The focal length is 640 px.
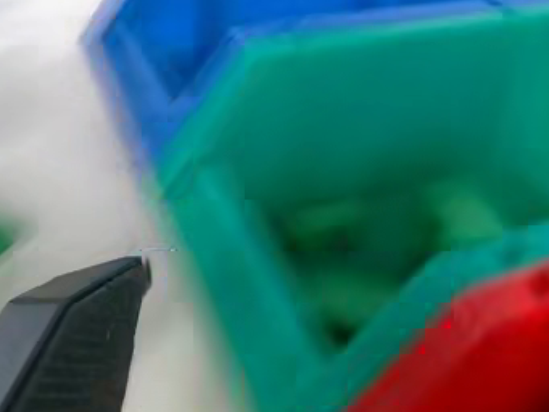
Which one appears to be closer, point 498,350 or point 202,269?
point 498,350

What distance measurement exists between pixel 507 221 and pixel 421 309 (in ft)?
0.47

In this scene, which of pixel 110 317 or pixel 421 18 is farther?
pixel 421 18

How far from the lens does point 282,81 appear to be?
206mm

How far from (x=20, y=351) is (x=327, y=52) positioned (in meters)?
0.16

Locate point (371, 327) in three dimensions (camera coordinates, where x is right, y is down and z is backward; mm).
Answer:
(21, 26, -135)

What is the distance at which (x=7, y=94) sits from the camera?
0.35 m

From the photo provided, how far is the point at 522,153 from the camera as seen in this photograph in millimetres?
263

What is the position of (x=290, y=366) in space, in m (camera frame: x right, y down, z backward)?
(0.004, 0.038, -0.153)

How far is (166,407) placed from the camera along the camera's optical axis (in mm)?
197

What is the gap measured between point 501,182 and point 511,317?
16.0cm

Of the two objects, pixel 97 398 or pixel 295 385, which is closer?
pixel 97 398

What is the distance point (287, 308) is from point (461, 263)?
4.7 centimetres

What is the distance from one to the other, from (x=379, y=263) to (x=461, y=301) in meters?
0.11

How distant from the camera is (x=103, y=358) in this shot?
3.30 inches

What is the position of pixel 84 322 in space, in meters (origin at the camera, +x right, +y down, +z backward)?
(-0.023, 0.014, -0.079)

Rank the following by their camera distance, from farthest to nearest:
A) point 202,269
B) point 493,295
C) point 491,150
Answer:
point 491,150 > point 202,269 > point 493,295

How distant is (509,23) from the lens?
23.3cm

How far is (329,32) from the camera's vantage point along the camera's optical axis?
0.694ft

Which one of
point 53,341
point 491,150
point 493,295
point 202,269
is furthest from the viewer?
point 491,150

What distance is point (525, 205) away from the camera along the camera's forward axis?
261mm

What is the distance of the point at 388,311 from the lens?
133mm

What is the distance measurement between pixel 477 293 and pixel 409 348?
0.058 ft
